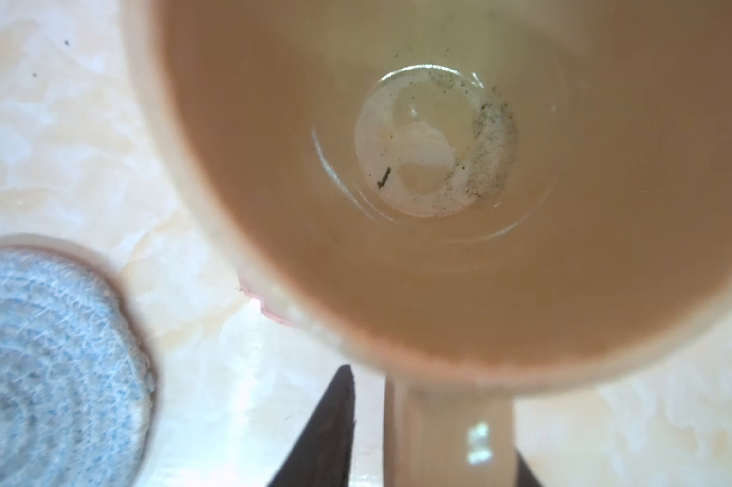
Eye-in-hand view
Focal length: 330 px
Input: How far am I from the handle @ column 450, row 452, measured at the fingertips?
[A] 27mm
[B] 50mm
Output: [B]
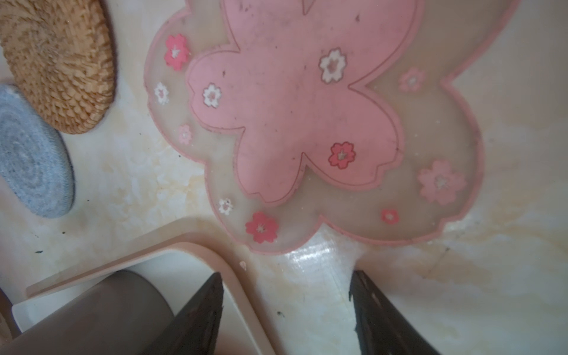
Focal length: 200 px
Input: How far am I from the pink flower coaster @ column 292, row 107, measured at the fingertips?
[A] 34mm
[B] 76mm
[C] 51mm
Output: [B]
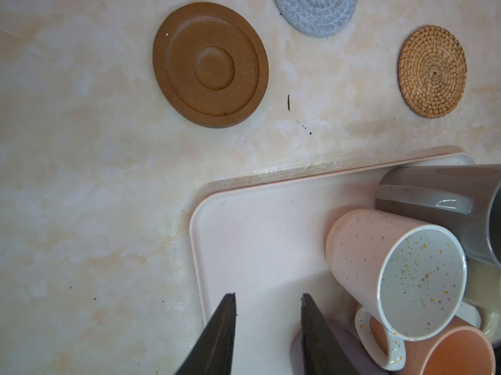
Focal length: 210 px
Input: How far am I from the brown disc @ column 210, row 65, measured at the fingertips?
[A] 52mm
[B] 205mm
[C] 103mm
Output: [B]
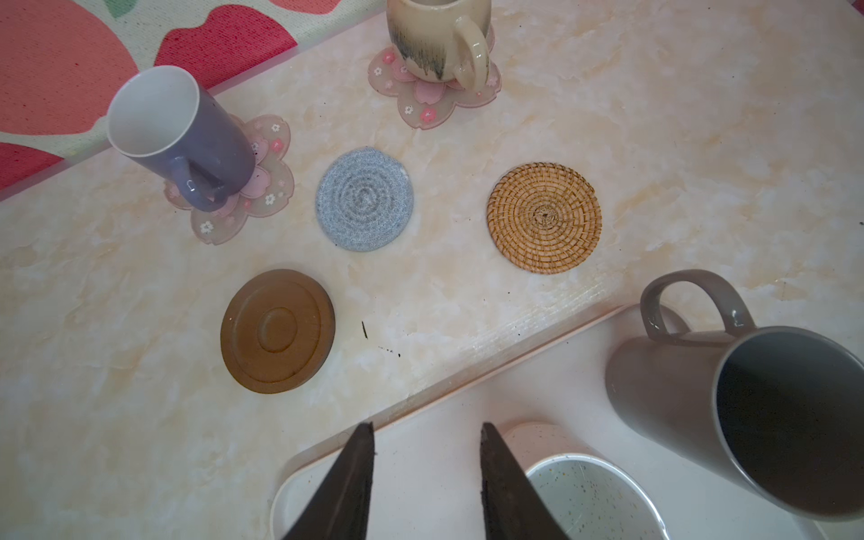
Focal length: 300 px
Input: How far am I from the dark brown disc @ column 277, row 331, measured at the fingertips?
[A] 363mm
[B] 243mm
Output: [B]
